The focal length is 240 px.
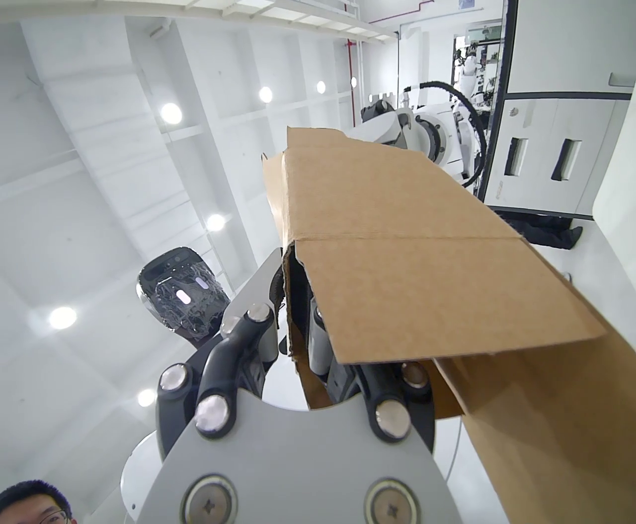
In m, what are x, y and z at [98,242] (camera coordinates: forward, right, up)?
(2.709, -2.364, 0.147)

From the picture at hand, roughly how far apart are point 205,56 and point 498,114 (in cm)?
458.4

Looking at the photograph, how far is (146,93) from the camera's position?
10.834 ft

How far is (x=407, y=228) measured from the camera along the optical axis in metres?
0.10

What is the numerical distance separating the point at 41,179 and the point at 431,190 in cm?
352.9

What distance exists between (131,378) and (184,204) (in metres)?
2.51

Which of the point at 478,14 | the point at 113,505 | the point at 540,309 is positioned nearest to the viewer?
the point at 540,309

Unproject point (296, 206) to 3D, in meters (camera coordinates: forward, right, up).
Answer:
(0.099, -0.004, 0.020)

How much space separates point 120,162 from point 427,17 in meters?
6.74

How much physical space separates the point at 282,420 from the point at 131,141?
3.73 metres

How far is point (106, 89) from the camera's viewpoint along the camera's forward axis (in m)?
2.60

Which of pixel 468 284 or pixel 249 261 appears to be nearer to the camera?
pixel 468 284

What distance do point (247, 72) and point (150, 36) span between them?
1.59m

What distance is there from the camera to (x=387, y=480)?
47 millimetres

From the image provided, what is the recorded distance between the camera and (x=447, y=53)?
16.007 ft

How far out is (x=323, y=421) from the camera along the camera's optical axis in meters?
0.06

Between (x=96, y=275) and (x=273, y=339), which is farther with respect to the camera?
(x=96, y=275)

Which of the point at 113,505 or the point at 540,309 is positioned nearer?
the point at 540,309

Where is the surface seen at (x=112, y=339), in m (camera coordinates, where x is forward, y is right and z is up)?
(2.936, -2.389, -1.061)

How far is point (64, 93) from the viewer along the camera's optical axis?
2290 millimetres

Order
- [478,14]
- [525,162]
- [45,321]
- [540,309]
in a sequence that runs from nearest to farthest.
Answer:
[540,309] → [525,162] → [45,321] → [478,14]

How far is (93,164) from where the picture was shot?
2.54 metres

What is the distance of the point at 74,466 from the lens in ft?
8.83
